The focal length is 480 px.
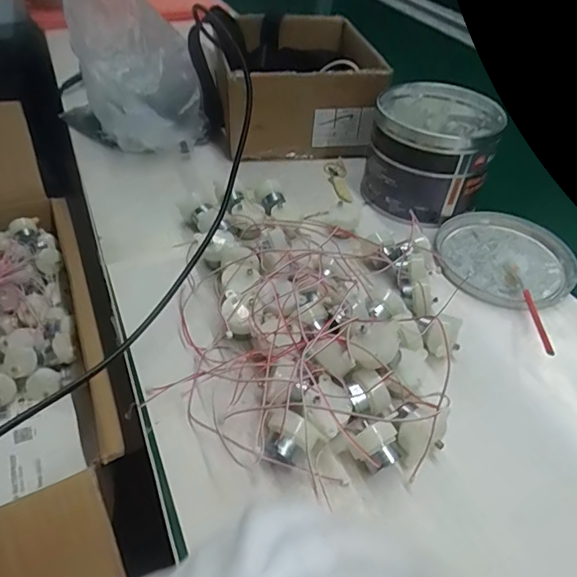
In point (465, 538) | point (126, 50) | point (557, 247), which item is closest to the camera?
point (465, 538)

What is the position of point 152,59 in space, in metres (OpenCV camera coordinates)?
(-0.152, -0.256, 0.534)

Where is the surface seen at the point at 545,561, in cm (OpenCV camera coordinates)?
(14.8, 15.7, 27.5)

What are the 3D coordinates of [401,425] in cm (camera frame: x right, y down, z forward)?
(7.3, 8.9, 31.1)

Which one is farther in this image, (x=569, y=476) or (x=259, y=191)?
(x=259, y=191)

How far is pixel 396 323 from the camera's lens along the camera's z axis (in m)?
0.33

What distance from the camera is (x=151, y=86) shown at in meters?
0.51

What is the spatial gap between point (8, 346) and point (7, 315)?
0.192 ft

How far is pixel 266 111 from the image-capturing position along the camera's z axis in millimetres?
537

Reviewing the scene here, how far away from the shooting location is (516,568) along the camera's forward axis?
0.883 ft

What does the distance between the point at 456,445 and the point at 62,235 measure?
1.737 feet

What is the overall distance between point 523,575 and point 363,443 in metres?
0.11

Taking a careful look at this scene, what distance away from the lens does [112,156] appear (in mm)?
563

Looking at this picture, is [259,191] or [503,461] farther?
[259,191]

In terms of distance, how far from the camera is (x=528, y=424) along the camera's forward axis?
0.34m

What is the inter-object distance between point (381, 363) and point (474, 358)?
0.10m

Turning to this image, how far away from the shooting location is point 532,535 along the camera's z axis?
285 millimetres

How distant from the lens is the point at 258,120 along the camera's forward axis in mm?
539

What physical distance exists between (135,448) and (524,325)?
0.33m

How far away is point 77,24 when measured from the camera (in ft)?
1.75

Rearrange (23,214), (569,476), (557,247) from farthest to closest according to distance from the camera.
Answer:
(23,214), (557,247), (569,476)

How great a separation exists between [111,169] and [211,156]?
4.74 inches

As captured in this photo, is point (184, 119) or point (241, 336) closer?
point (241, 336)
